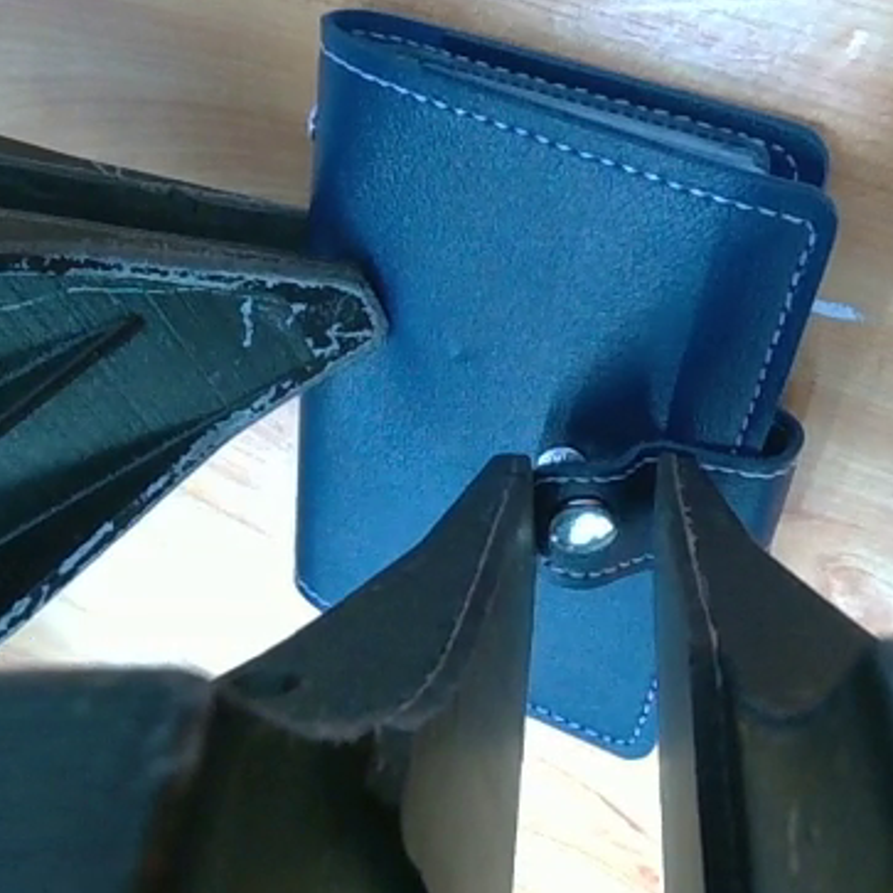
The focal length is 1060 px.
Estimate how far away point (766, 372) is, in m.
0.143
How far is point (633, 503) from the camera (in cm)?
14.7
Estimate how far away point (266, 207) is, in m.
0.164
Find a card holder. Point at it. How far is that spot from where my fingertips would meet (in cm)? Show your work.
Where the fingertips would meet: at (547, 484), depth ≈ 14.9 cm
Card holder: at (574, 212), depth ≈ 14.2 cm
Ahead = object depth - fingertip depth = 14.2 - 14.9 = -0.7 cm
Right of the fingertips ≈ 0.4 cm
Down from the fingertips ≈ -3.7 cm
Distance = √(ahead² + right² + down²) = √((-0.7)² + 0.4² + (-3.7)²) = 3.8 cm
